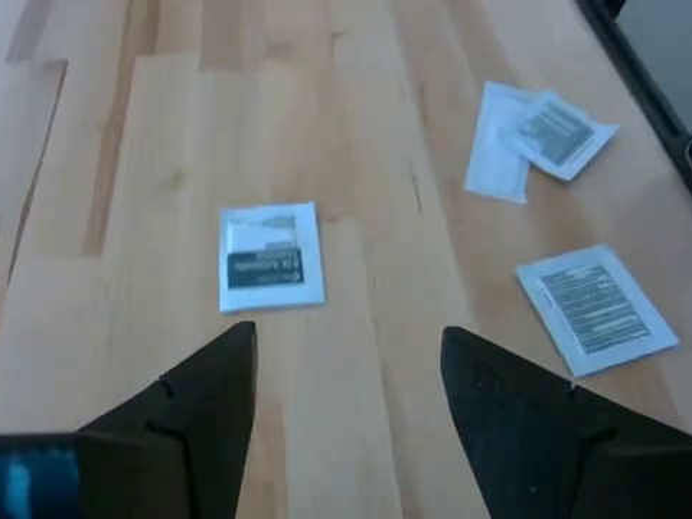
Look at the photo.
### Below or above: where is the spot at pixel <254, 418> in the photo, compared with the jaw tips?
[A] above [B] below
B

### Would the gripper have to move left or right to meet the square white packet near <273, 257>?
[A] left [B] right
A

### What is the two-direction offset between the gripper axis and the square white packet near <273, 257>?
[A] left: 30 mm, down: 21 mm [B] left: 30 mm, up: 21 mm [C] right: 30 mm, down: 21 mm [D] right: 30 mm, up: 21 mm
A

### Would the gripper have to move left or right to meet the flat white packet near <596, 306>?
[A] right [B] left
A

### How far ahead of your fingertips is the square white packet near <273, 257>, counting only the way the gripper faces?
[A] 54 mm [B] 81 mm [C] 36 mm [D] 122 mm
D

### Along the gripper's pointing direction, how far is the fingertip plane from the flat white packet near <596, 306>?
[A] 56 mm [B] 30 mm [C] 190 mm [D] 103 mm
D

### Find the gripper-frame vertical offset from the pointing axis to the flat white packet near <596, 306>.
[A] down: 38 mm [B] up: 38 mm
A

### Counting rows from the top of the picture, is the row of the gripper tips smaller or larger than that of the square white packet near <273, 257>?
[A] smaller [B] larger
B

